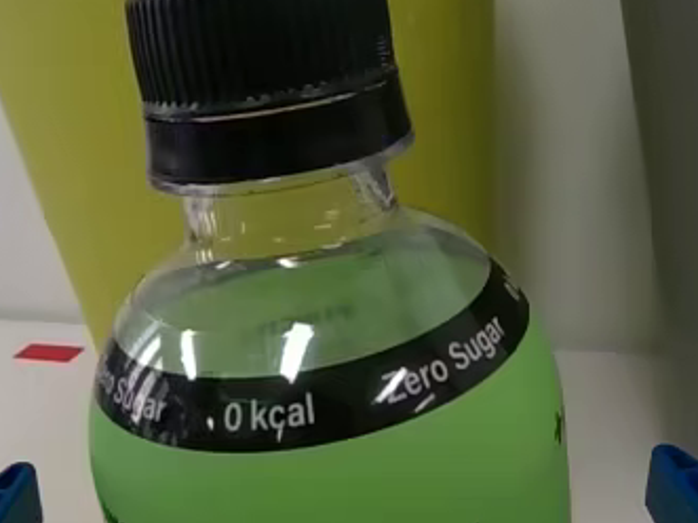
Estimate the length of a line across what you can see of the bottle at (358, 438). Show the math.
Actual size ≈ 5.5 cm
Edge pixels: (91, 455), (563, 426)
Size in the image = √((563 - 91)² + (455 - 426)²) = 473 px
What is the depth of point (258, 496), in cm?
8.2
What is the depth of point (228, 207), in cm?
8.8
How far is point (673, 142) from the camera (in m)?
0.226
